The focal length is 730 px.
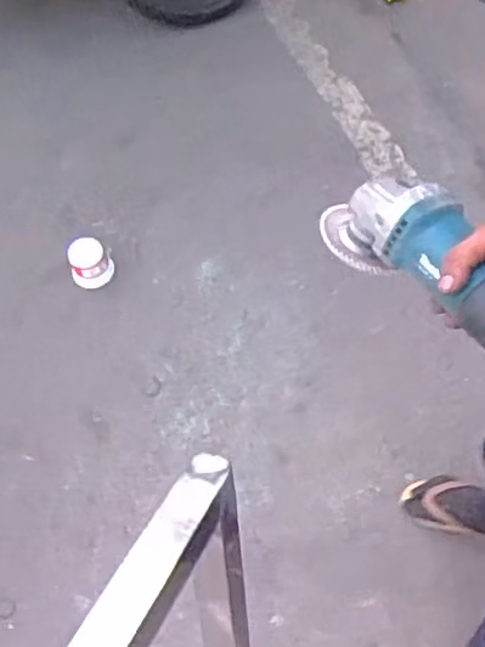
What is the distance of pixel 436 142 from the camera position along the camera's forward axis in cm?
161.2

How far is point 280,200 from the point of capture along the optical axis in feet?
5.508

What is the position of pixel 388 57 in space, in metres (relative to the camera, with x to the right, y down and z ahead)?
(0.356, -0.646, 1.845)

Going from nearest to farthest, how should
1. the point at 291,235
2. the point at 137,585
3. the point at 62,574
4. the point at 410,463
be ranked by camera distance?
the point at 137,585 < the point at 62,574 < the point at 410,463 < the point at 291,235

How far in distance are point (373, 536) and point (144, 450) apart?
466mm

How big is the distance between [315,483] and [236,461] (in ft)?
0.518

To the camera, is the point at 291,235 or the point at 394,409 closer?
the point at 394,409

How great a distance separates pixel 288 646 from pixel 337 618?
0.106m

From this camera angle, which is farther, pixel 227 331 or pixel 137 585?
pixel 227 331

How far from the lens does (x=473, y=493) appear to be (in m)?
1.310

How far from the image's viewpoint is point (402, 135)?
1640mm

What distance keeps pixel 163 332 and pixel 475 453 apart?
0.668m

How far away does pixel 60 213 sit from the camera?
1653 millimetres

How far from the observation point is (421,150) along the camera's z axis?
1.594 meters

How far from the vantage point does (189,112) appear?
182.3cm

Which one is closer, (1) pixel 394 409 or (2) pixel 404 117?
(1) pixel 394 409

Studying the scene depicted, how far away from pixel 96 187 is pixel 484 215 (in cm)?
85.3

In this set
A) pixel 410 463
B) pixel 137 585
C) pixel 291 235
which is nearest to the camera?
pixel 137 585

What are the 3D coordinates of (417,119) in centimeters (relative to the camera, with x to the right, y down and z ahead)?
(37.9, -43.8, 162.9)

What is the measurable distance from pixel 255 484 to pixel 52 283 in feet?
2.168

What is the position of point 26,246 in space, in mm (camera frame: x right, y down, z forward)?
(-490, -172, 1644)

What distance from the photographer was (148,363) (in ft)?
4.938

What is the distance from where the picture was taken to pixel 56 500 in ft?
4.364
